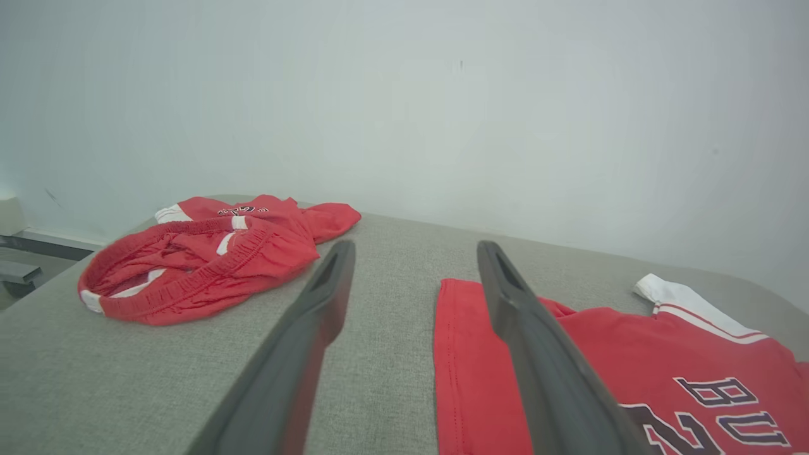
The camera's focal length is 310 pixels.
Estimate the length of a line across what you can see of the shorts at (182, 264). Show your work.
True size ≈ 26.0 cm
Edges: (87, 306), (323, 203)
Apparent size = sqrt((323 - 87)^2 + (306 - 203)^2) = 257 px
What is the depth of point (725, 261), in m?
0.730
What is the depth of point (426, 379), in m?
0.234
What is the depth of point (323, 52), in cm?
54.9
